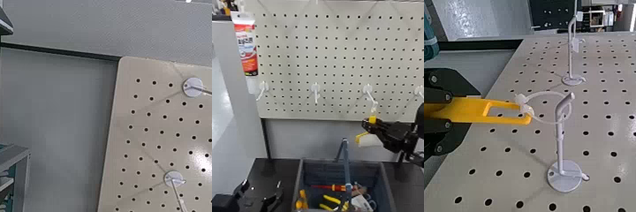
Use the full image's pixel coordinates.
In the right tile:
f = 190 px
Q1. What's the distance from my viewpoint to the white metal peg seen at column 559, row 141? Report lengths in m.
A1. It's about 0.14m away.

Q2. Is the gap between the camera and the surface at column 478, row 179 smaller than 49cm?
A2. yes

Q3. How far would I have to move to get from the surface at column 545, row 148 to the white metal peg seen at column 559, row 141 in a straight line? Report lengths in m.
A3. 0.07m

